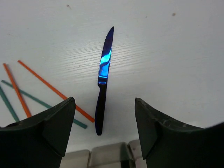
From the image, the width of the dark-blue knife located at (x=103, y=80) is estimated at 2 centimetres.
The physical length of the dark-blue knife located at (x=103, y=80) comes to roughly 20 centimetres.
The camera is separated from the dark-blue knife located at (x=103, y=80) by 27 centimetres.
